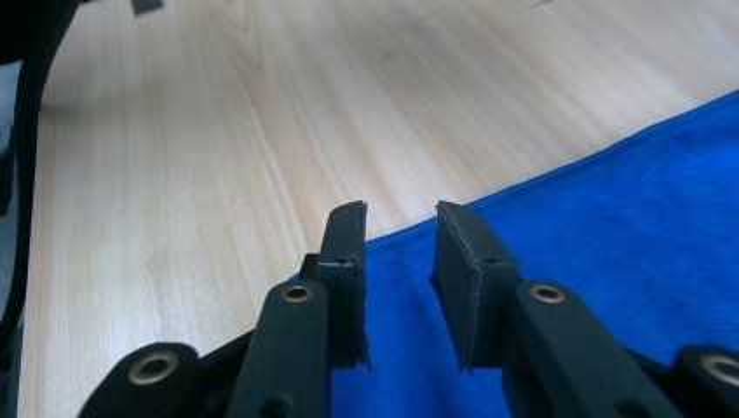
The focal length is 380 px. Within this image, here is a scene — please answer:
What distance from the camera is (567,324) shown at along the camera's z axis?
0.057 m

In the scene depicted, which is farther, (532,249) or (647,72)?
(647,72)

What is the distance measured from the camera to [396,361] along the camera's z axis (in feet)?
0.435

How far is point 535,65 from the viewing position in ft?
0.658

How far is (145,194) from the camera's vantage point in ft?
0.601

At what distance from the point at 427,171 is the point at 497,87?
0.211ft

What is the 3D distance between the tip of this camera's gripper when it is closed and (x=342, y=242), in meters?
0.033

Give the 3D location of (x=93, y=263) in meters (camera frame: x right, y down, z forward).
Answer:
(-0.122, 0.024, 0.166)

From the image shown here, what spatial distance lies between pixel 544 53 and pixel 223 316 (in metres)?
0.206

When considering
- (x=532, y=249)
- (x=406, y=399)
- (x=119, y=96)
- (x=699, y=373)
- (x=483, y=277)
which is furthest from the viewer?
(x=119, y=96)

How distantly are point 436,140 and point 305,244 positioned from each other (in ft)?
0.259

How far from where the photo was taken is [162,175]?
0.188m

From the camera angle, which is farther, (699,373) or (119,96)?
(119,96)

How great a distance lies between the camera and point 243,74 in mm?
221

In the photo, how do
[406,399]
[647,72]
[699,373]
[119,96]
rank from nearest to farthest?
[699,373], [406,399], [647,72], [119,96]

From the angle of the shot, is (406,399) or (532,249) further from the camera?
(532,249)

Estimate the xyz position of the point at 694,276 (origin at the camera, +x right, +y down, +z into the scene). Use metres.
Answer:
(0.116, 0.024, 0.134)

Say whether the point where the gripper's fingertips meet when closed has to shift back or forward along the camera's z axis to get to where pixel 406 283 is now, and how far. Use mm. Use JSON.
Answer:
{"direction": "forward", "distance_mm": 34}

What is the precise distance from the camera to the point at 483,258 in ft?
0.243

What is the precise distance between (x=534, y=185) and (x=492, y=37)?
10.2 centimetres

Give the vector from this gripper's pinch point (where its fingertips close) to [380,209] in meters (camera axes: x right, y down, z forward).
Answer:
(-0.004, -0.006, 0.053)

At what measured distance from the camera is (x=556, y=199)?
6.23 inches

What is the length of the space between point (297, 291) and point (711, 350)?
6.4 cm

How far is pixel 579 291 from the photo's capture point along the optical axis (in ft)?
0.449

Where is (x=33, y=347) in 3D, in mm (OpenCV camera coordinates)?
(-133, 55, 149)

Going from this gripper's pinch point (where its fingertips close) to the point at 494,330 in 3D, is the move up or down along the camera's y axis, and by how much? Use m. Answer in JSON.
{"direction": "down", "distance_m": 0.017}

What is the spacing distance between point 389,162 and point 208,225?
0.286ft
